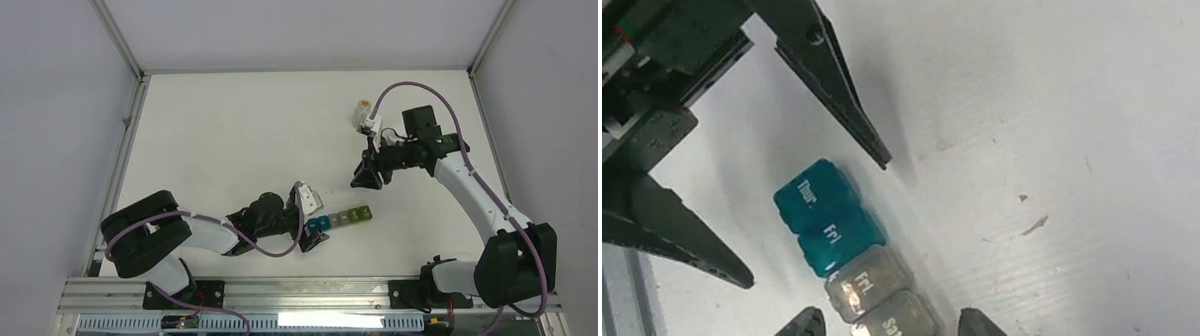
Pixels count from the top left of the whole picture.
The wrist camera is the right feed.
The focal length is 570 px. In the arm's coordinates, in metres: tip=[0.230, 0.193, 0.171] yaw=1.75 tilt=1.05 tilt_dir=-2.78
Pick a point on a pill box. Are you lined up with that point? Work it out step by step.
Pill box: at (874, 301)
Where the gripper would land if lowered vertically: (984, 328)
Offset right in the image ≈ -0.052 m
Offset up in the image ≈ 0.014 m
Image right, in the arm's axes = (cos(yaw), sin(yaw)) = (cos(1.75), sin(1.75)) = (-0.178, 0.984)
Image up, in the arm's axes = (-sin(yaw), cos(yaw)) = (-0.984, -0.178)
Move = offset right × image right + offset up × image up = -0.052 × (-0.178, 0.984) + 0.014 × (-0.984, -0.178) = (-0.005, -0.054) m
New position = tip + move = (0.230, 0.193) + (-0.005, -0.054) = (0.225, 0.139) m
Distance to move = √((-0.005)² + (-0.054)²) = 0.054 m
Lined up (within 0.02 m)? 0.054 ≥ 0.02, so no
